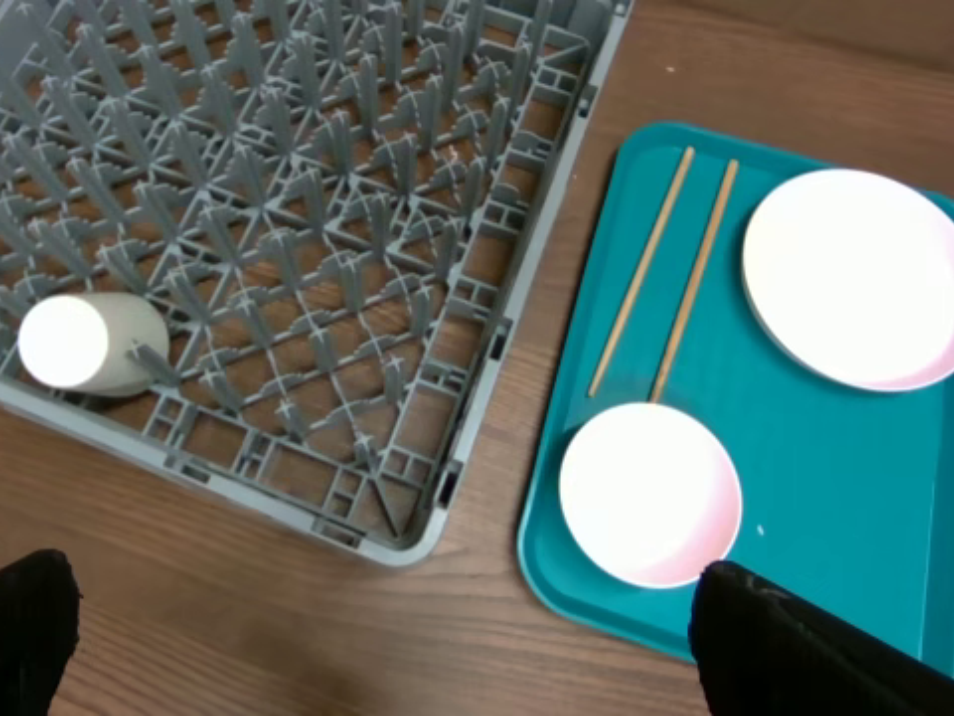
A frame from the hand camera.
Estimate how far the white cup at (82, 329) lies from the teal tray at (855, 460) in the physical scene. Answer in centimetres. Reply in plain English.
The teal tray at (855, 460) and the white cup at (82, 329) sit about 54.9 cm from each other.
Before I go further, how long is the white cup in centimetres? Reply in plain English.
The maximum extent of the white cup is roughly 9.8 cm.
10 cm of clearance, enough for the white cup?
yes
